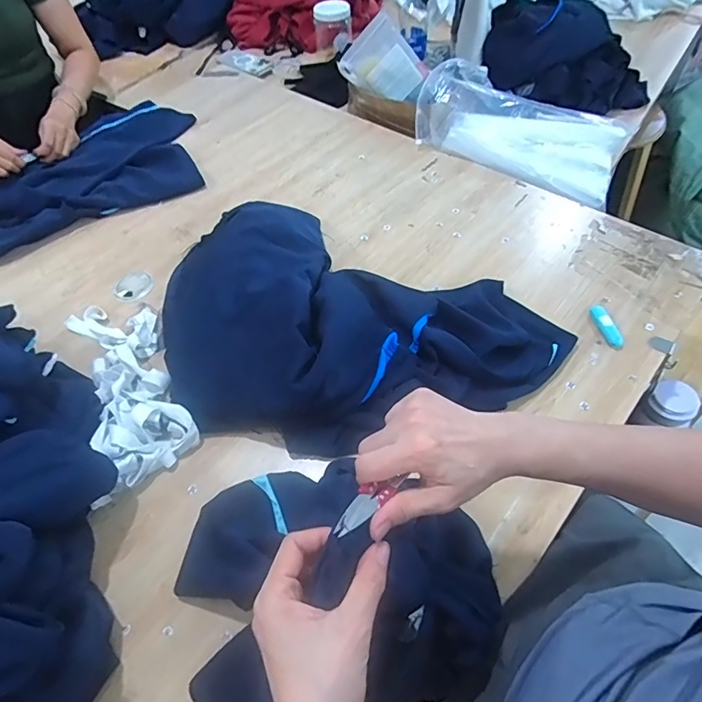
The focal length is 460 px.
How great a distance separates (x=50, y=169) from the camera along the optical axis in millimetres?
892

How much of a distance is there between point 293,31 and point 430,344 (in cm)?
110.5

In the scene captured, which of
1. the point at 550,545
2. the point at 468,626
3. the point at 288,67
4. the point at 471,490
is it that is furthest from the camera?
the point at 288,67

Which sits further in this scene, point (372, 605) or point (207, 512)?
point (207, 512)

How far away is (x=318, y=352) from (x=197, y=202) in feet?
1.544

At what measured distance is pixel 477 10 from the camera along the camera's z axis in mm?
938

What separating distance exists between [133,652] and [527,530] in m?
0.423

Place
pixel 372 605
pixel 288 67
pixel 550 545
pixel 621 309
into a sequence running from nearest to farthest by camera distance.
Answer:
pixel 372 605, pixel 550 545, pixel 621 309, pixel 288 67

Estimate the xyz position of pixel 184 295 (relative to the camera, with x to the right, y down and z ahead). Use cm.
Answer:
(-21.7, -7.2, 60.0)

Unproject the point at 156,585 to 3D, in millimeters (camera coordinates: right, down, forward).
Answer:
(-211, 253, 500)

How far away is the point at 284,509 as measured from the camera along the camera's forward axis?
0.505m

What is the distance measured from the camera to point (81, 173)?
0.913 metres

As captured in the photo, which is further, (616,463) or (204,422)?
(204,422)

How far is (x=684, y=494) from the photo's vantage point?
33.2 centimetres

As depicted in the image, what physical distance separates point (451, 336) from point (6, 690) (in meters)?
0.525

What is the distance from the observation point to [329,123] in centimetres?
95.6

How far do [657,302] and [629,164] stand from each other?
0.732 m

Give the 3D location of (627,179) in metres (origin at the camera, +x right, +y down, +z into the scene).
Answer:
(0.739, -0.457, 1.233)

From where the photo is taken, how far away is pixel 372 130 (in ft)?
3.047

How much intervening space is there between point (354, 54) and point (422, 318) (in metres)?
0.612

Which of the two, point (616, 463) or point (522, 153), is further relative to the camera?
point (522, 153)

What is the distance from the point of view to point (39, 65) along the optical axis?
1.025 meters

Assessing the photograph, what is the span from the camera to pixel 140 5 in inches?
48.52
